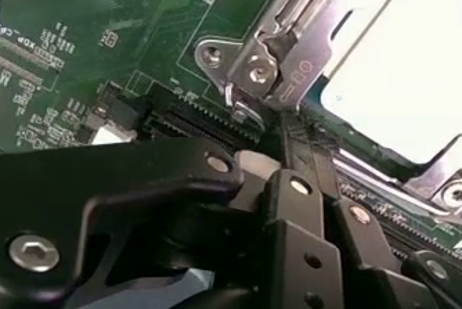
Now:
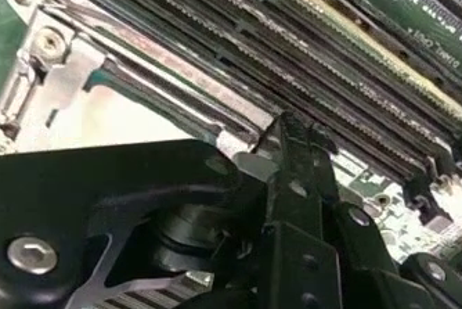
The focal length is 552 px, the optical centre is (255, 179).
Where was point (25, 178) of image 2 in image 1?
on the gripper
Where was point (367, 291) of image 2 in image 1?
on the gripper
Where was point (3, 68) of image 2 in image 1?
out of view
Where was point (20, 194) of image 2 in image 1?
on the gripper
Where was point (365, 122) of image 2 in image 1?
out of view
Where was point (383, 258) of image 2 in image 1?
on the gripper
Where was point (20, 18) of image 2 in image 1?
out of view
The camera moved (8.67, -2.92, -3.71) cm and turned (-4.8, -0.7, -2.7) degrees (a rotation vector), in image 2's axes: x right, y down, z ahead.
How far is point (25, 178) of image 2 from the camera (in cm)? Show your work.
Same point in image 1: it moves with the camera, so can't triangulate
Estimated depth: about 8.2 cm
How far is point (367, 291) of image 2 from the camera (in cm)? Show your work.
Same point in image 1: it moves with the camera, so can't triangulate
Estimated depth: about 9.9 cm
